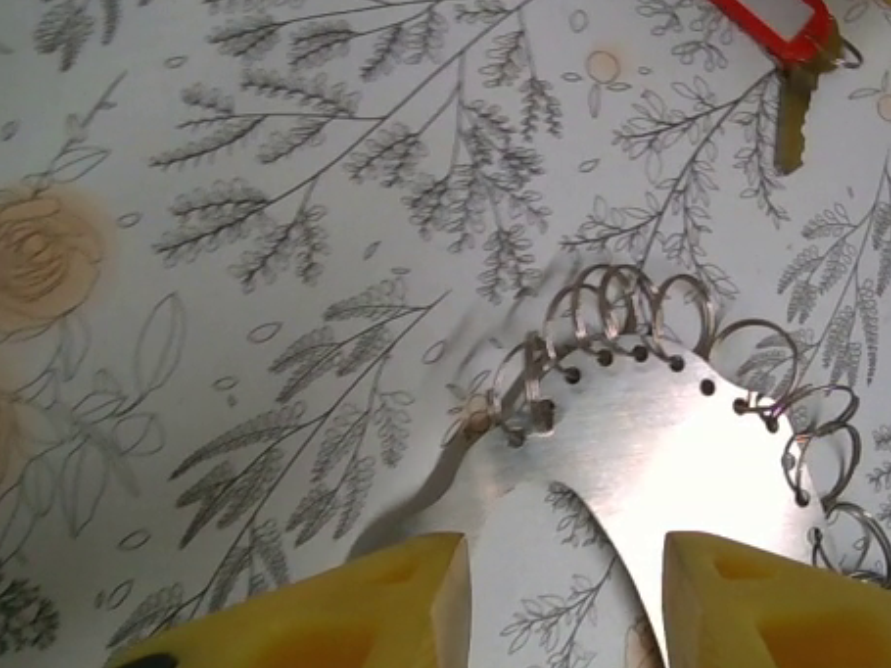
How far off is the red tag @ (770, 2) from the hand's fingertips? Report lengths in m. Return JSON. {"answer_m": 0.179}
